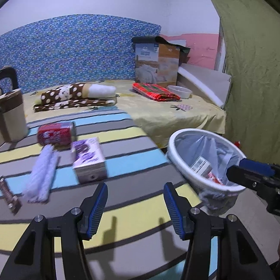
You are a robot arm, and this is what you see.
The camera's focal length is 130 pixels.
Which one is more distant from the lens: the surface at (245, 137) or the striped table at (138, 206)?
The surface at (245, 137)
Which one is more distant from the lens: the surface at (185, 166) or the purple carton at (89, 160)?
The surface at (185, 166)
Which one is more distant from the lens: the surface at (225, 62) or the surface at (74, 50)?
The surface at (74, 50)
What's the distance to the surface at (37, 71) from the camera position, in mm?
893 mm
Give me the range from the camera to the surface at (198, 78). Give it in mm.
1118 mm
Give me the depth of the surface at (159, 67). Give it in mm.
1109 mm
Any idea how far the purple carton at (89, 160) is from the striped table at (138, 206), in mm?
96 mm
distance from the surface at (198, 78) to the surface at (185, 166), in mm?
1202 mm
